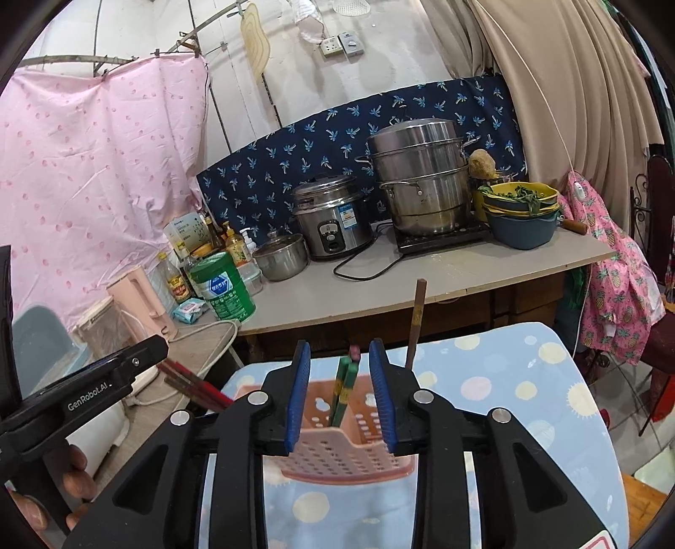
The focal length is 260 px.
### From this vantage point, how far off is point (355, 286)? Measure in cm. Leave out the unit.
67.3

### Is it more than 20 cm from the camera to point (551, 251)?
Yes.

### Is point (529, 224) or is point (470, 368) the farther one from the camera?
point (529, 224)

